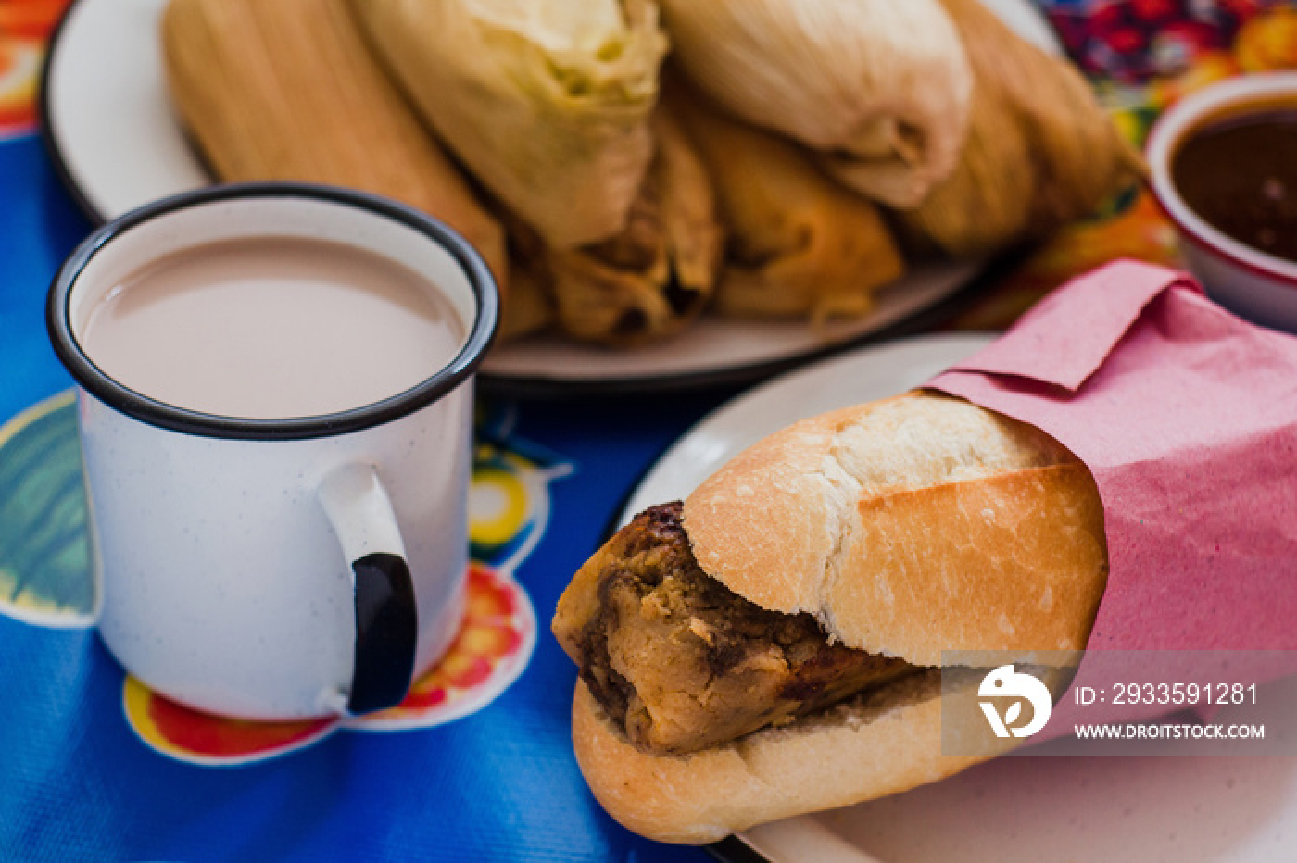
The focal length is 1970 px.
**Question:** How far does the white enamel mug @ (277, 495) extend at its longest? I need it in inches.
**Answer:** 3.9 in.

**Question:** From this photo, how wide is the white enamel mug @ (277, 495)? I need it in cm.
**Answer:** 7.0 cm.

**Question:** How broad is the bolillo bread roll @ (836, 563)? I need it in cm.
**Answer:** 6.9 cm.

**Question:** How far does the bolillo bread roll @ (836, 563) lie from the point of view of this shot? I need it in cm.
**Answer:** 35.7 cm.

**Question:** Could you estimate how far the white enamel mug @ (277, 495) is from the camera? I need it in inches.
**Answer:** 13.8 in.

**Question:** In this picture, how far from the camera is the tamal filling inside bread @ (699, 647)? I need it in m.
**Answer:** 0.349 m.

